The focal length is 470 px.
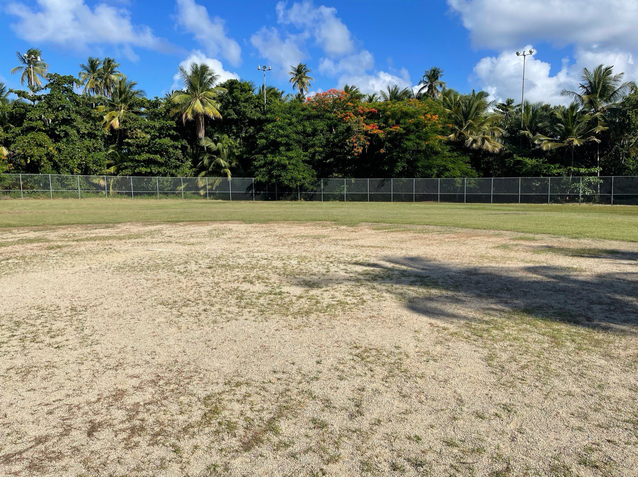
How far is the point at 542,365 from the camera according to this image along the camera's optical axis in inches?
128

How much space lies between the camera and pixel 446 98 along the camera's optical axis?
42.6 meters

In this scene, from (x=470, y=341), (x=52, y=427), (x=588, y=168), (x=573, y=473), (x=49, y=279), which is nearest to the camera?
(x=573, y=473)

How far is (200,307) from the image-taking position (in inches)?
189

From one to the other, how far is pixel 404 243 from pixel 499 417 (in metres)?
7.47

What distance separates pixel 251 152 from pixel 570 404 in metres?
39.9

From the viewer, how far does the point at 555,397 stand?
277 cm

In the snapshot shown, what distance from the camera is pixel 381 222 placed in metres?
15.3

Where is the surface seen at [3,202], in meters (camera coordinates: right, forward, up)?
(-19.25, 28.50, 2.18)

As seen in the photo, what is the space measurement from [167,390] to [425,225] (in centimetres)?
1203

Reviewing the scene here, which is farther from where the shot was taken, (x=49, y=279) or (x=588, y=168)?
(x=588, y=168)

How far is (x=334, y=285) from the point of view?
19.3ft

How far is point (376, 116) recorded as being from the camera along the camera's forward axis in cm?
3831

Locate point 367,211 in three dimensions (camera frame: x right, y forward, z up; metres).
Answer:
(2.32, 22.52, 1.31)

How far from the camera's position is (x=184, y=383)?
3010 mm

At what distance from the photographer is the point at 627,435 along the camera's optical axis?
2.36m

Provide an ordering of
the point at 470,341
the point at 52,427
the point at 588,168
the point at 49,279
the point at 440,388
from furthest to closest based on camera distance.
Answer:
1. the point at 588,168
2. the point at 49,279
3. the point at 470,341
4. the point at 440,388
5. the point at 52,427

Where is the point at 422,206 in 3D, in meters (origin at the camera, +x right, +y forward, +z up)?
(6.28, 28.20, 1.91)

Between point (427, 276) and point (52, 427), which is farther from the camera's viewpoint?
point (427, 276)

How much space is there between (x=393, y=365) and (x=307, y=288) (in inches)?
99.9

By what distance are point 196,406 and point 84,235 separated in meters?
10.4

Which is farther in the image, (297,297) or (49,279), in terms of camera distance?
(49,279)

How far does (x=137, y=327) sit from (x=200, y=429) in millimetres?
1982
